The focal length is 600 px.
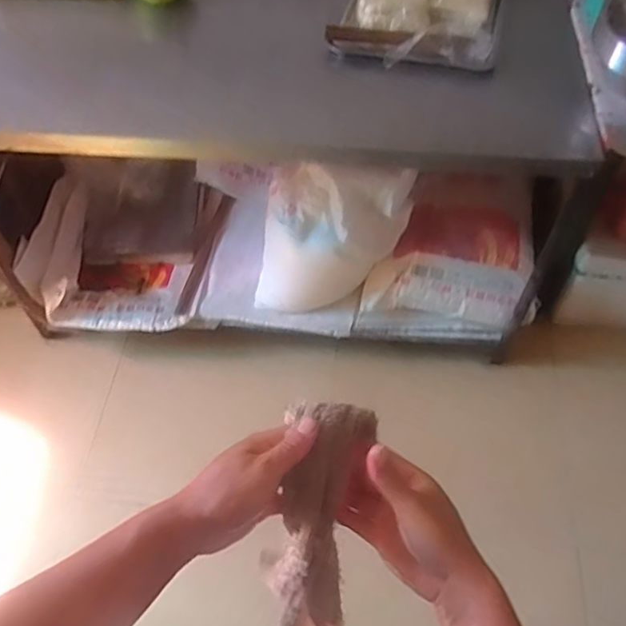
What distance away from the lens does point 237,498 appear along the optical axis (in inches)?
15.81

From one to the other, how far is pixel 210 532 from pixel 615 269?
1381 mm

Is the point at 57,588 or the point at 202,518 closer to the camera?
the point at 57,588

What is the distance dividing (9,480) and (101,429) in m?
0.287

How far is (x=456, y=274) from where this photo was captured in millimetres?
1436

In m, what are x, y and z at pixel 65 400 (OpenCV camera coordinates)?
(-0.693, 0.244, 1.675)

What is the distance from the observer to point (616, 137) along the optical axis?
1081 millimetres

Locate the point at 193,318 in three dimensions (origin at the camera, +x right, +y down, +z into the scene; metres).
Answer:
(-0.314, 0.015, 1.579)

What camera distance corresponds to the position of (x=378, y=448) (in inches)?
16.79

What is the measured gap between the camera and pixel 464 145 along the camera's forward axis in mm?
1245

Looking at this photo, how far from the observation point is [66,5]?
4.288ft

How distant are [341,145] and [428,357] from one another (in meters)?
0.655

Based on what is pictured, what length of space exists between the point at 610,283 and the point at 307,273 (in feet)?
2.535

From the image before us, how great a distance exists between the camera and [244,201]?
1.786 m

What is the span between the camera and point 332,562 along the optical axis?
1.776 feet

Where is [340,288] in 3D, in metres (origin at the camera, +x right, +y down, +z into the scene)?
(0.067, -0.060, 1.457)

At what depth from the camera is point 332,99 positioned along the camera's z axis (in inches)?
47.19

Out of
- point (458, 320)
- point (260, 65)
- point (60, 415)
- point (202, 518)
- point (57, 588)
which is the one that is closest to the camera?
point (57, 588)

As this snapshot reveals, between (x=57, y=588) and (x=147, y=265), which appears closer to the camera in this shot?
(x=57, y=588)

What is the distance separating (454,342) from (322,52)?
0.774 m

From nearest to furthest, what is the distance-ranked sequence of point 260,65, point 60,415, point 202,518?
1. point 202,518
2. point 260,65
3. point 60,415

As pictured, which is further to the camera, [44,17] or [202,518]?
[44,17]

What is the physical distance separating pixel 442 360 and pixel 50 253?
43.69 inches
